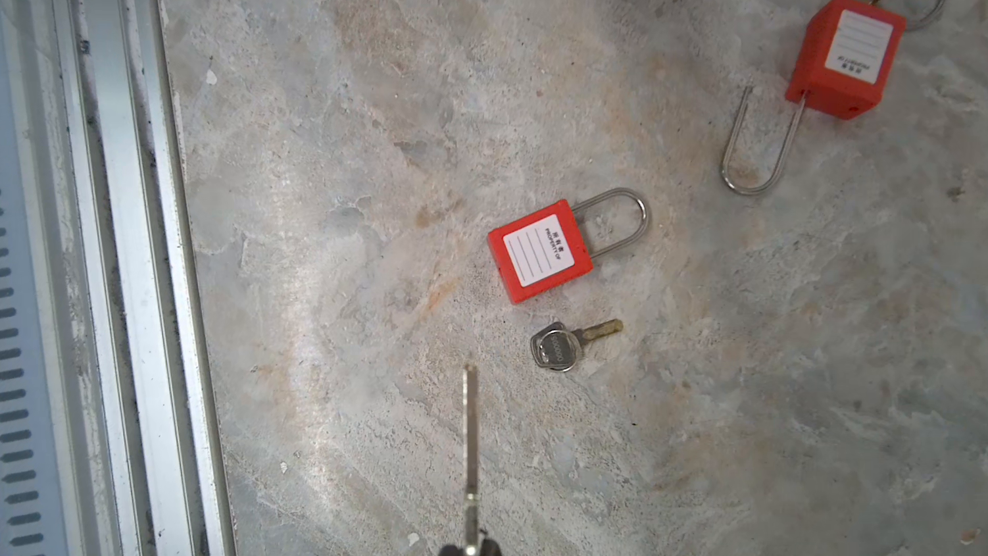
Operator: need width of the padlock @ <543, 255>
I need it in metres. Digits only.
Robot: 0.039
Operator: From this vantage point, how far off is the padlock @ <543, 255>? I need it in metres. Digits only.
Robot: 0.234
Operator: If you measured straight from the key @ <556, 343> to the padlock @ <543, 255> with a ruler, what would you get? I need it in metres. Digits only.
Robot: 0.047
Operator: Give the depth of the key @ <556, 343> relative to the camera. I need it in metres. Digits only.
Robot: 0.248
